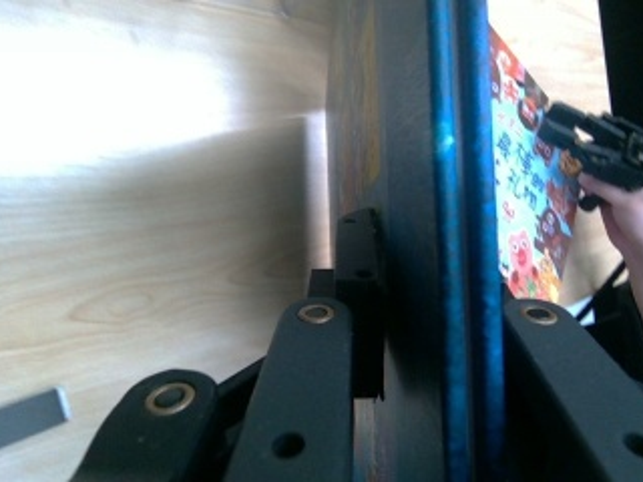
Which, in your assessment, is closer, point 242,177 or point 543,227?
point 242,177

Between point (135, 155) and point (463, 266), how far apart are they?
10.74 inches

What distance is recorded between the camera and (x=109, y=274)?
278mm

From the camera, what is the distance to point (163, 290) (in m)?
0.294

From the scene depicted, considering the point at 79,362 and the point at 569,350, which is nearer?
the point at 569,350

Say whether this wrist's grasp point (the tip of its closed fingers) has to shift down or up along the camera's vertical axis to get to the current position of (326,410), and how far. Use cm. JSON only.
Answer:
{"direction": "down", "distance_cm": 1.9}

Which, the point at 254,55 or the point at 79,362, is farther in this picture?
the point at 254,55

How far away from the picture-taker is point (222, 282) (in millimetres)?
314

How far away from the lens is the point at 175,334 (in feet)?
0.974

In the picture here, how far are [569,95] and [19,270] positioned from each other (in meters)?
0.657

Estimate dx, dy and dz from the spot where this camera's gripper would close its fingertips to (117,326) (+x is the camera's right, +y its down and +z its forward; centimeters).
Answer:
(-14.4, 5.1, 16.9)

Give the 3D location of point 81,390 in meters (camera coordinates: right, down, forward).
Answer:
(-0.141, 0.088, 0.268)

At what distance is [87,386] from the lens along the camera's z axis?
26.9cm

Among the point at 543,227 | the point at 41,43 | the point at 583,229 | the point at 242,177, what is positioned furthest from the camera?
the point at 583,229

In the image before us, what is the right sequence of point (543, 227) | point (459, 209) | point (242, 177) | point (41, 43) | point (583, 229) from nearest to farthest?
1. point (459, 209)
2. point (41, 43)
3. point (242, 177)
4. point (543, 227)
5. point (583, 229)

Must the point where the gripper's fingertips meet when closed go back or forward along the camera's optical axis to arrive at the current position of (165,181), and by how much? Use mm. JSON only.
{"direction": "forward", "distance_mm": 187}

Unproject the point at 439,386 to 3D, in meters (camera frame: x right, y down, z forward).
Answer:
(0.017, 0.021, 0.062)

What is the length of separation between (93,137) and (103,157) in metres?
0.013

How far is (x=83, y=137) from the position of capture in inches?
10.79

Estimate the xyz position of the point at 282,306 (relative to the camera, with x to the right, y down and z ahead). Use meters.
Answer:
(-0.029, 0.050, 0.339)

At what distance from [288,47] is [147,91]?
0.119 m

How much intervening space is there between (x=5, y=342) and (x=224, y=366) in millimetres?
125

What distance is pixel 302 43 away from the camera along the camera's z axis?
0.359m

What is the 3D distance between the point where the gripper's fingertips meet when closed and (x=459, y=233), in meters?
0.050

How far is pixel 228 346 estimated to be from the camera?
1.032ft

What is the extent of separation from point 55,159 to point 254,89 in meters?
0.142

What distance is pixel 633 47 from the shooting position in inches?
43.43
